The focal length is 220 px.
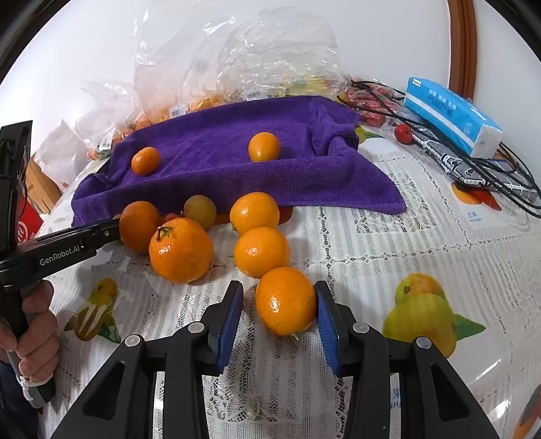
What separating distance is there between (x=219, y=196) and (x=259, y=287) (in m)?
0.09

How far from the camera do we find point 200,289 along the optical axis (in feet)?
0.44

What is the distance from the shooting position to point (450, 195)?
6.12 inches

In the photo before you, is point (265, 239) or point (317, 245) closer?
point (265, 239)

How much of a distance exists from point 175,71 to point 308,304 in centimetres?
40.0

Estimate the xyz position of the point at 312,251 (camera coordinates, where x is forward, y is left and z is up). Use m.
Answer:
(0.143, -0.028, -0.021)

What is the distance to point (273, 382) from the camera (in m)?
0.09

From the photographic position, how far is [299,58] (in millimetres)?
247

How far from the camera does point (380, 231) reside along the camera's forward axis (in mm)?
145

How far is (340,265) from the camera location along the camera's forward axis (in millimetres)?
132

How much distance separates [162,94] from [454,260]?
0.48 meters

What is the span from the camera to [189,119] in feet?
1.04

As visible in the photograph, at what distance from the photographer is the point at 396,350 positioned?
61 mm

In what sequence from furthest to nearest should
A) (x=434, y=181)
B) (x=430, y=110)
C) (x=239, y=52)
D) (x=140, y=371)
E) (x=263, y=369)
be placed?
(x=239, y=52)
(x=430, y=110)
(x=434, y=181)
(x=263, y=369)
(x=140, y=371)

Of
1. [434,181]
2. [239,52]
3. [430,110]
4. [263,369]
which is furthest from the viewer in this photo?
[239,52]

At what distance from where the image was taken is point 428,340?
58mm

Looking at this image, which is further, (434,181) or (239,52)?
(239,52)

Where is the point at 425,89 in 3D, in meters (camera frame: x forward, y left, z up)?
(0.214, -0.225, 0.198)

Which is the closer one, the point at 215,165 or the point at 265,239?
the point at 265,239

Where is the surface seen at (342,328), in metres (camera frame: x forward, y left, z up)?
(0.073, -0.028, -0.042)

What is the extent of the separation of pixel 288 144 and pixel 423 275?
0.20m

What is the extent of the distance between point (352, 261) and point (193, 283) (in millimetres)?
109

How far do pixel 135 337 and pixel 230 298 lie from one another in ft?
0.16
